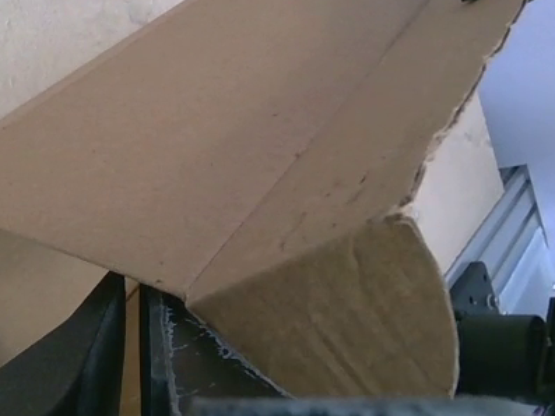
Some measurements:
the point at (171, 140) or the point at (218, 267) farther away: the point at (171, 140)
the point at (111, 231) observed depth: 12.7 cm
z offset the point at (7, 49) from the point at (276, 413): 18.7 cm
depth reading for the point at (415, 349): 9.6 cm
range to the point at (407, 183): 9.4 cm
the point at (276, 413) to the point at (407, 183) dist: 6.4 cm
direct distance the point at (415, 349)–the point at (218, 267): 3.6 cm
